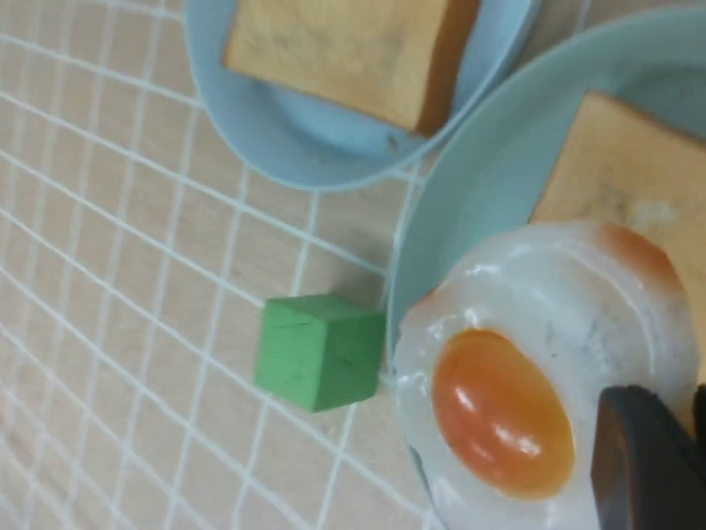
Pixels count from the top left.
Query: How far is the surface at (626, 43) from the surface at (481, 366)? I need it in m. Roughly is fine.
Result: 0.12 m
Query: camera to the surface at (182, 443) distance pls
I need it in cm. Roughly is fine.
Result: 36 cm
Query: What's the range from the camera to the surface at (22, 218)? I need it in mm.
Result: 487 mm
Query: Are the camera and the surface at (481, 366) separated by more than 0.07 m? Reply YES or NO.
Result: YES
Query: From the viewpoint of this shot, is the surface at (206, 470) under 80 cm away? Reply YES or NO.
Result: YES
